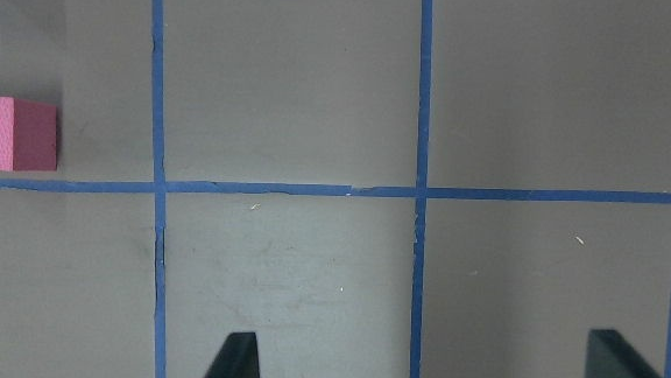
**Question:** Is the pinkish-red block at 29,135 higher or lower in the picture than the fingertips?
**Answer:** In the picture, the pinkish-red block at 29,135 appears higher than the fingertips.

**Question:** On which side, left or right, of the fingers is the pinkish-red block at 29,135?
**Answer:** Left, as far as I can tell.

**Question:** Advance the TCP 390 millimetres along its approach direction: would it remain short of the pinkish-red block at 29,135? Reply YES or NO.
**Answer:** NO

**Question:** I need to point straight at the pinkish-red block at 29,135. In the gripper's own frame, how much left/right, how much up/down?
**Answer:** It's 319 millimetres left and 37 millimetres up.

